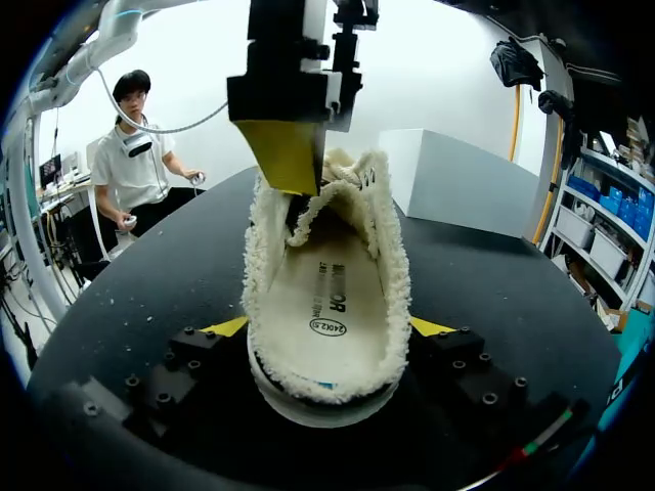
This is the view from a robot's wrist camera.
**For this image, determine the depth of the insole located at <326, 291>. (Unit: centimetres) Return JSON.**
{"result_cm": 11.8}

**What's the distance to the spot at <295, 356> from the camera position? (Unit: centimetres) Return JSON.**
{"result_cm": 7.5}

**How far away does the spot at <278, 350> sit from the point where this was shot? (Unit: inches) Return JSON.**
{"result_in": 3.0}

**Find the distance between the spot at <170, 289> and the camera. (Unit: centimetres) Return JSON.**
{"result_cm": 13.4}

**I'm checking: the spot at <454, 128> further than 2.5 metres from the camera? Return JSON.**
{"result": false}

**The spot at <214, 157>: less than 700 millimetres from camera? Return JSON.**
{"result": false}

